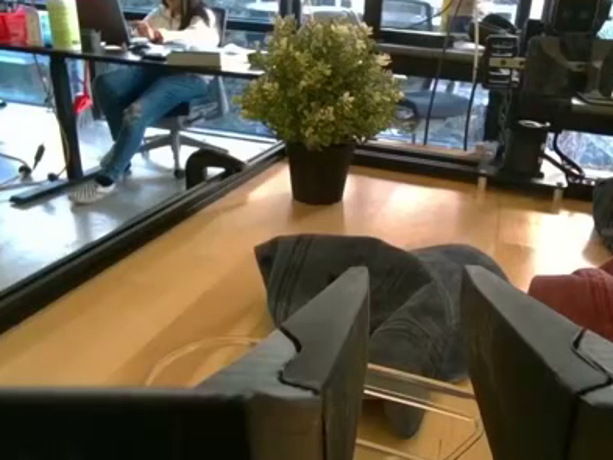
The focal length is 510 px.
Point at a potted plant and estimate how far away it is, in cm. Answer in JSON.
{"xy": [323, 89], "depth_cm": 53.5}
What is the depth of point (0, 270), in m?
2.085
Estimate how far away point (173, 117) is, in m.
3.266
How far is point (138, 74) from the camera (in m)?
3.013
